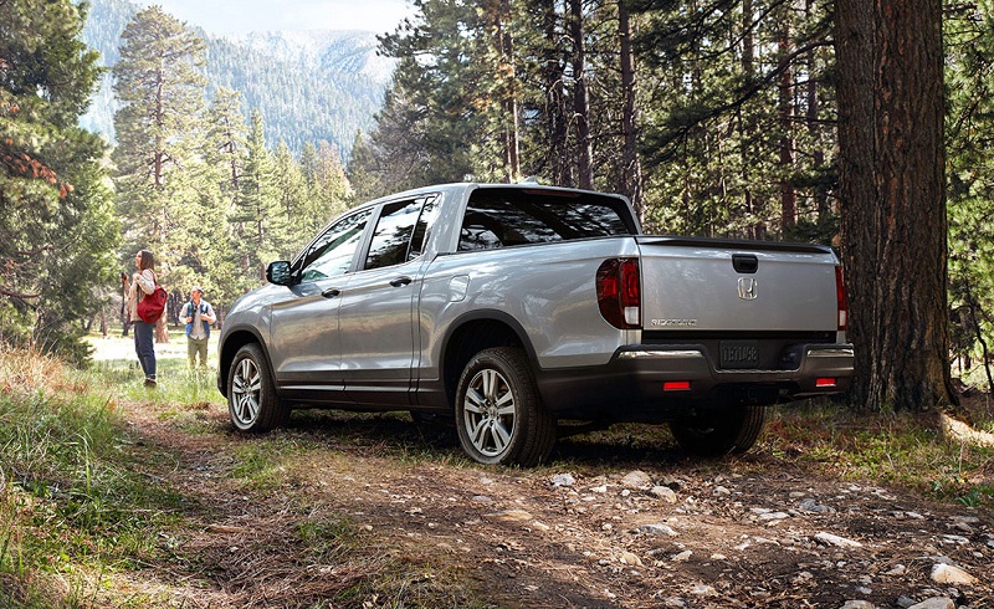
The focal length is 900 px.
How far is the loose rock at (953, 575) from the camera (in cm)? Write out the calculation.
Edges: (931, 570), (976, 582)
Physical span ≈ 18.8 cm
Apparent span = √((976 − 931)² + (582 − 570)²) = 47 px
Distance = focal length × physical span / apparent span = 900 × 18.8 / 47 = 360.0 cm
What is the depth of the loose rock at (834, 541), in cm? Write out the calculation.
Edges: (814, 535), (861, 546)
Physical span ≈ 22.7 cm
Apparent span = √((861 − 814)² + (546 − 535)²) = 48 px
Distance = focal length × physical span / apparent span = 900 × 22.7 / 48 = 425.6 cm
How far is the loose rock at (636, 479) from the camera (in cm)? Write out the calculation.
Edges: (621, 481), (651, 480)
Physical span ≈ 19.0 cm
Apparent span = √((651 − 621)² + (481 − 480)²) = 30 px
Distance = focal length × physical span / apparent span = 900 × 19.0 / 30 = 570.0 cm
